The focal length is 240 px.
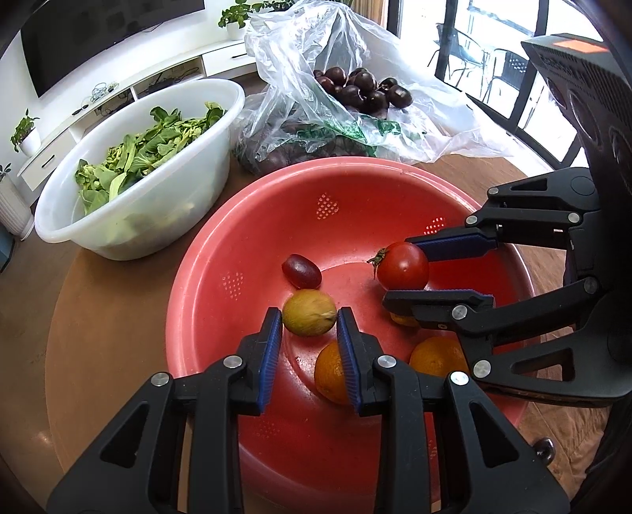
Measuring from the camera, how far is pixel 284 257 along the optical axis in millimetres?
159

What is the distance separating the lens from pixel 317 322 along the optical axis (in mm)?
112

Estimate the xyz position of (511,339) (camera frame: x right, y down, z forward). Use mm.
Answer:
(78, 33, 65)

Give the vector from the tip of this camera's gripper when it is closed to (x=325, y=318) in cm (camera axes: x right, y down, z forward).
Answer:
(0.8, -0.4, -1.7)

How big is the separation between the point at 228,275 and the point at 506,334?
136mm

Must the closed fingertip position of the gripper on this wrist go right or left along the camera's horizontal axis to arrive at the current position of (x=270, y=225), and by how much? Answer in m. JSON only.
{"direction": "left", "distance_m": 0.023}

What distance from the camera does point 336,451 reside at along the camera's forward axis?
9.2cm

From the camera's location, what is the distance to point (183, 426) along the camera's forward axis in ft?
0.193

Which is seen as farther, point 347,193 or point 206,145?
point 347,193

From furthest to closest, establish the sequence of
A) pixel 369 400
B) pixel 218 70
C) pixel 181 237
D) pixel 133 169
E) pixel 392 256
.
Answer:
pixel 218 70 > pixel 181 237 > pixel 133 169 > pixel 392 256 > pixel 369 400

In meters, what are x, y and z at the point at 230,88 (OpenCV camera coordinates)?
(-0.077, -0.160, 0.188)

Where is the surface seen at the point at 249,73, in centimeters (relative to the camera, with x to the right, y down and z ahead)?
(-51.8, -156.1, 164.9)

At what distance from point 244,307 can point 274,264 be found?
0.113ft

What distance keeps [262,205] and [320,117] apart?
94mm

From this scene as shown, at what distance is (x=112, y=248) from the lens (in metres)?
0.142

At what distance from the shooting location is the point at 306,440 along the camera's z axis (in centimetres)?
9.7

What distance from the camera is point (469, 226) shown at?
0.113 metres

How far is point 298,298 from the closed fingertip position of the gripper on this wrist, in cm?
2.0

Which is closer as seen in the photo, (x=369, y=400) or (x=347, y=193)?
(x=369, y=400)

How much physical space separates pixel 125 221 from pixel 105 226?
0.050ft

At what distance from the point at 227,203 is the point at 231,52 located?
1.763 meters

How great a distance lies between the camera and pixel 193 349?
92mm

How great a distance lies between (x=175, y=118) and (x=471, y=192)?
1.155ft

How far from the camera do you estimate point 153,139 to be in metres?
0.179

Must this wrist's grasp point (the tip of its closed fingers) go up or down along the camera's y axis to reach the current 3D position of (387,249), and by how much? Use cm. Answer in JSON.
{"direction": "up", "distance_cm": 3.7}

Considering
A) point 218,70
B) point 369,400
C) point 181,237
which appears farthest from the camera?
point 218,70

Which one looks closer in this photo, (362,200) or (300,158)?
(362,200)
